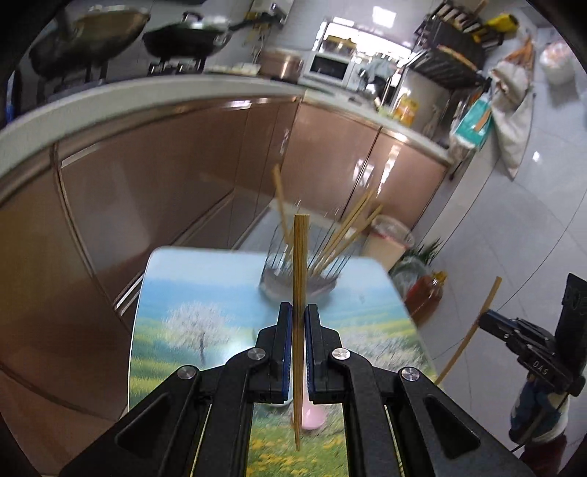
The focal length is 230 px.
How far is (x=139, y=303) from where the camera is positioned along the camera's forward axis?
0.334 metres

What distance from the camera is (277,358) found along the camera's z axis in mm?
76

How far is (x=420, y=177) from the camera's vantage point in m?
1.096

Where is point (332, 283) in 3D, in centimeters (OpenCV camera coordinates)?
(6.7, 6.4, 43.4)

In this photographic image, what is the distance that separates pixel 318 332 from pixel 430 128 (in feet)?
5.749

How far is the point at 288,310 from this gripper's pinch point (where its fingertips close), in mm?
18

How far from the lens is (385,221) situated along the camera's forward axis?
4.133ft

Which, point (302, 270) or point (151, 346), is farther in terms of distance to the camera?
point (151, 346)

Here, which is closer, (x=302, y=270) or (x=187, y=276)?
(x=302, y=270)

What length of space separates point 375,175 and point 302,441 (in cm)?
124.3

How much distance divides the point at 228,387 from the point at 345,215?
1386 millimetres

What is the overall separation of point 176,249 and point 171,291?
0.112m

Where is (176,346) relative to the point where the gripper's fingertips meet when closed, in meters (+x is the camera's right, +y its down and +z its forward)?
(-0.200, 0.124, 0.179)

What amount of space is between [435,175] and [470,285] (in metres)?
0.638

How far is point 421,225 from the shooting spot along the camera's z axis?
1191 mm

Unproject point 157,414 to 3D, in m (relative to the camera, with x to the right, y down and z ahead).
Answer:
(-0.044, 0.052, 0.046)

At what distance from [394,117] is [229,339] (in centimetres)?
166.5

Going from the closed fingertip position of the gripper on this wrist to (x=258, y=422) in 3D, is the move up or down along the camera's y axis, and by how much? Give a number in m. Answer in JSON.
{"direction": "down", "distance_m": 0.223}

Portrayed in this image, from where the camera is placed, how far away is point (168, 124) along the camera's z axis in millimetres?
317

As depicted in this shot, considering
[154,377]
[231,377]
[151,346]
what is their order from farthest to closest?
[151,346], [154,377], [231,377]

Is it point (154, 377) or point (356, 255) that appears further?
point (356, 255)

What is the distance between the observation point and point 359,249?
4.656ft

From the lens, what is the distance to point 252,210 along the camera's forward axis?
1.108 m

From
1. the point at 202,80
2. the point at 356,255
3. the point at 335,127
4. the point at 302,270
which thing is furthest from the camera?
the point at 356,255

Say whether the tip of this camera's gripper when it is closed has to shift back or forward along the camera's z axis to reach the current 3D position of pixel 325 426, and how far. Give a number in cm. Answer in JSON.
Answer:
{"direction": "forward", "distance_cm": 14.9}

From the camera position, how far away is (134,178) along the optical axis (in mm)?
300

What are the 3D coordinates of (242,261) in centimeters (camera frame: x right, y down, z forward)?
(-12.2, 2.4, 49.0)
